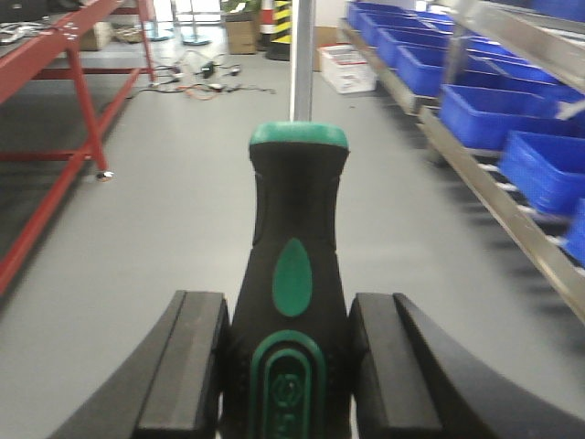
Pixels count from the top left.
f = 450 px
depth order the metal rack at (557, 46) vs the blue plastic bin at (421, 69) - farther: The blue plastic bin.
